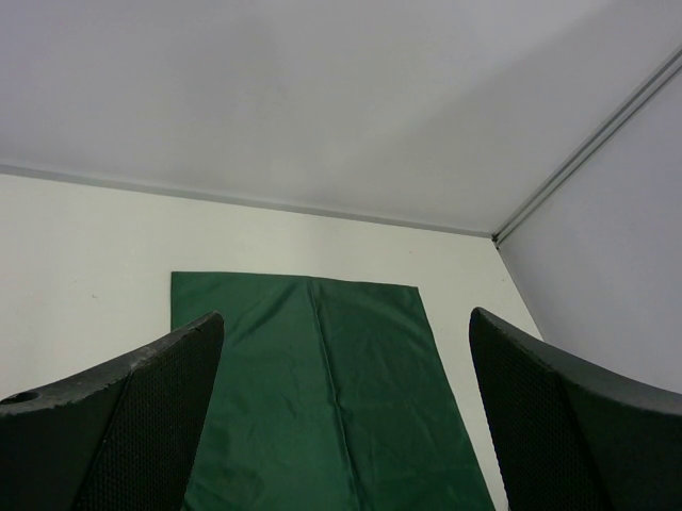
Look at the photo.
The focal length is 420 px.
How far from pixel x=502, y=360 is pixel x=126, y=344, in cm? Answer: Looks like 59.9 centimetres.
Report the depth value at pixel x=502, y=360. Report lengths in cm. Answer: Depth: 11.5 centimetres.
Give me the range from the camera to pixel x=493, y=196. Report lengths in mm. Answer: Somewhere near 1035 millimetres.
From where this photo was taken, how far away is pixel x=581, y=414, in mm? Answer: About 76 millimetres from the camera.
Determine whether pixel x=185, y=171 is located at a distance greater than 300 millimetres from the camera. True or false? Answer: True.
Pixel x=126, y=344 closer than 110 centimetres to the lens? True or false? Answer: True.
